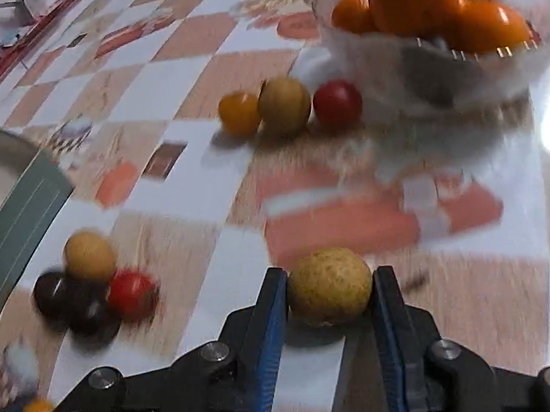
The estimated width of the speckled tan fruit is 1 in.
